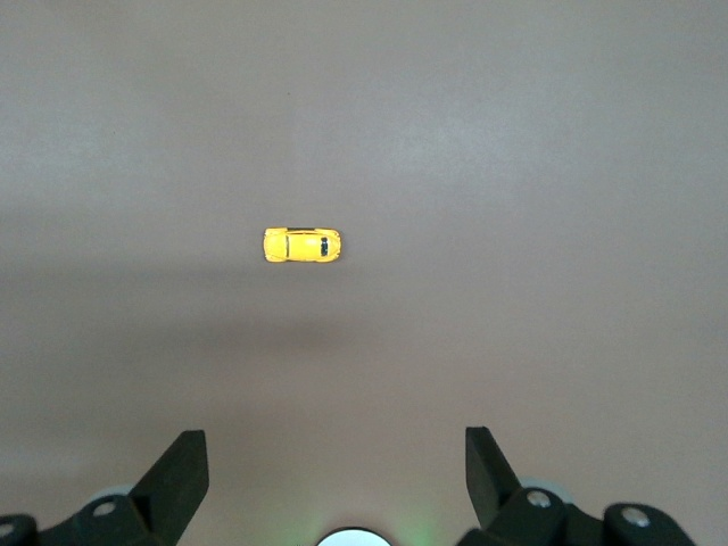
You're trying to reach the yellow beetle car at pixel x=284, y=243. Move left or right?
Left, I think.
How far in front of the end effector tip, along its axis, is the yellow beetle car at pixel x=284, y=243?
16.8 inches or so.
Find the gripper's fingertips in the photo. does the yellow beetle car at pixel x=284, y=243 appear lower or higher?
In the photo, the yellow beetle car at pixel x=284, y=243 appears higher than the gripper's fingertips.
